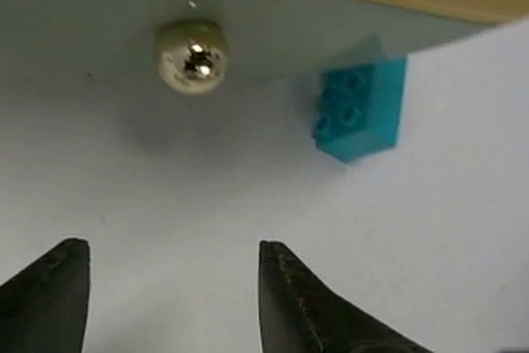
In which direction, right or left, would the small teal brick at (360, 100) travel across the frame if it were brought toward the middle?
left

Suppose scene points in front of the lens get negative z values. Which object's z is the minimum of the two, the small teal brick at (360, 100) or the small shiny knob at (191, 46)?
the small teal brick

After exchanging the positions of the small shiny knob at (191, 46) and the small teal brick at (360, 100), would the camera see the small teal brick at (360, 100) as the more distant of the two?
no

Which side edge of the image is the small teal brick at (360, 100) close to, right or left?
right

